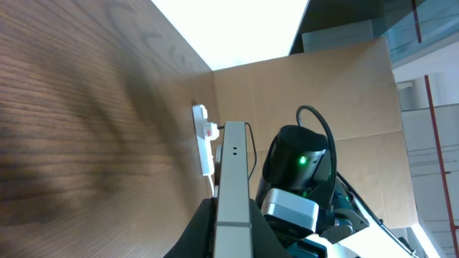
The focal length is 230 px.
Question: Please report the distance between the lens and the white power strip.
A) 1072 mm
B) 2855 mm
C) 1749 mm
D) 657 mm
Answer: D

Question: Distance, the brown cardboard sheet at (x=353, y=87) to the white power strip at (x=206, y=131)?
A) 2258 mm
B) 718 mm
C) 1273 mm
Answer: B

